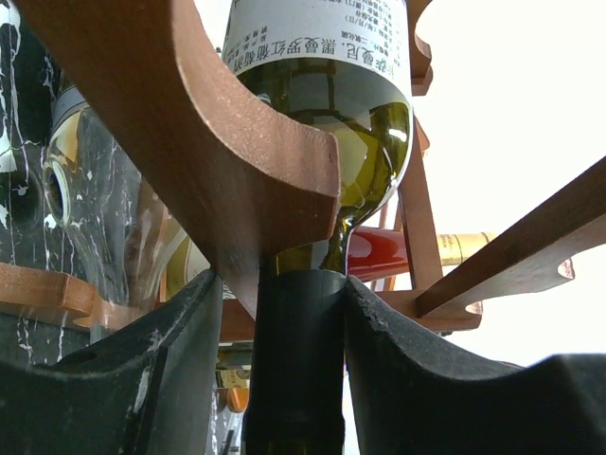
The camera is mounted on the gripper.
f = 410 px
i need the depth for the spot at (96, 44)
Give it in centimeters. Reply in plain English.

Relative to the camera, the spot at (96, 44) sits at a depth of 6.1 cm.

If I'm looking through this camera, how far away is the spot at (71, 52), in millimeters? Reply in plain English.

The spot at (71, 52) is at a depth of 62 mm.

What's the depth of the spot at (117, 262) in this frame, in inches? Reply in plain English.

The spot at (117, 262) has a depth from the camera of 8.5 in.

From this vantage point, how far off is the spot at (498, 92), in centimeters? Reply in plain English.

The estimated depth of the spot at (498, 92) from the camera is 86.4 cm.

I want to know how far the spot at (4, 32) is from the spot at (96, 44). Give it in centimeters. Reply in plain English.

Going straight from the spot at (4, 32) to the spot at (96, 44) covers 19.9 cm.

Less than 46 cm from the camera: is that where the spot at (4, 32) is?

Yes

